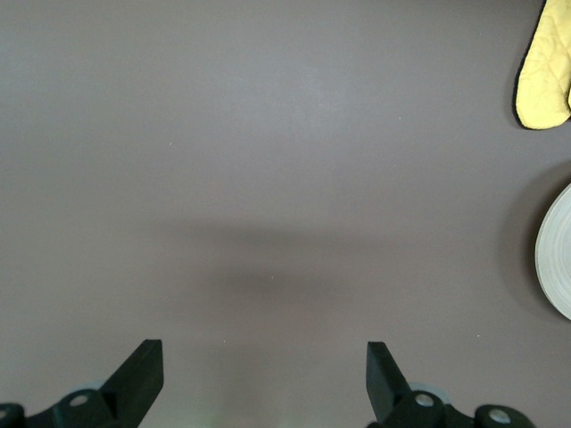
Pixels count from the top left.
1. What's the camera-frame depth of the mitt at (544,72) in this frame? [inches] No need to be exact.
20
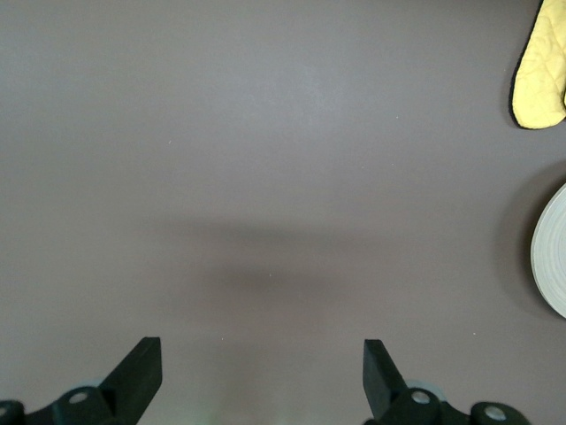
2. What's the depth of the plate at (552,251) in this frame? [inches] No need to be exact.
22
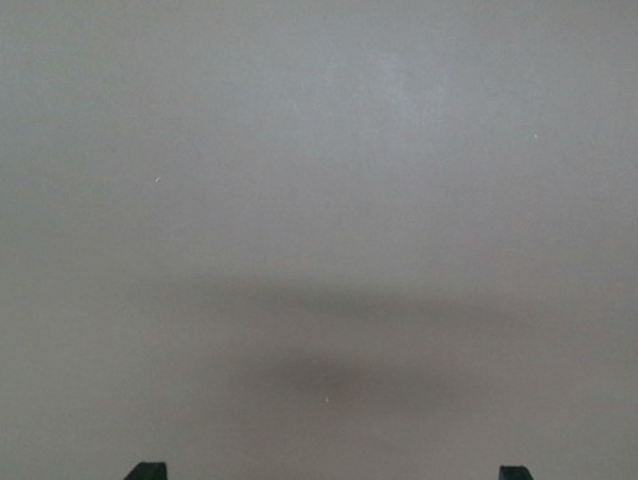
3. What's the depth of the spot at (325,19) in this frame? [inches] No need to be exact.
21
